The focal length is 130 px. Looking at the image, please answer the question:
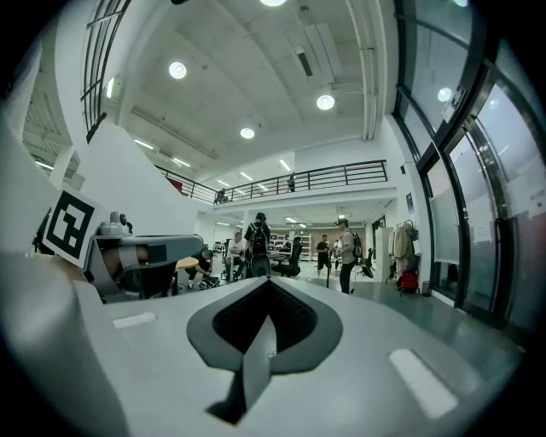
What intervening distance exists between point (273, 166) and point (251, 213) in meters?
3.355

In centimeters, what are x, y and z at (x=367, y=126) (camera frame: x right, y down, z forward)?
(297.5, -275.5, 303.2)

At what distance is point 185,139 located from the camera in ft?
17.042

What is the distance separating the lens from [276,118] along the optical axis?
4.425m

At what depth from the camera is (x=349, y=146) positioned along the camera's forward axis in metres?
3.887

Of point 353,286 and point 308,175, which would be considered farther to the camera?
point 308,175

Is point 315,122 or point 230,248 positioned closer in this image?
point 230,248

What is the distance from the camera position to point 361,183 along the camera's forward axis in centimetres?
351.1

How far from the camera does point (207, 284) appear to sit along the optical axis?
2143mm

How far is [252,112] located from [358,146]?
163.13 inches

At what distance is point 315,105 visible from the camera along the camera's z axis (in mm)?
3698

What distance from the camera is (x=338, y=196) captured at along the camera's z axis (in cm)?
359.5

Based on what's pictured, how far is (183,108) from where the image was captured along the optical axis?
3.729 m

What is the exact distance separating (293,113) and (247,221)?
15.455 feet

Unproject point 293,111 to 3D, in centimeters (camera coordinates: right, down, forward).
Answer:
(80.7, -390.4, 408.3)

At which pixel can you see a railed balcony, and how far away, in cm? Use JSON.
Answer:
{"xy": [323, 177], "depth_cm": 418.1}

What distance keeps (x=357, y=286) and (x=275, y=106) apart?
621.4 centimetres

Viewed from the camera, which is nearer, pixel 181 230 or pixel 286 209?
pixel 181 230
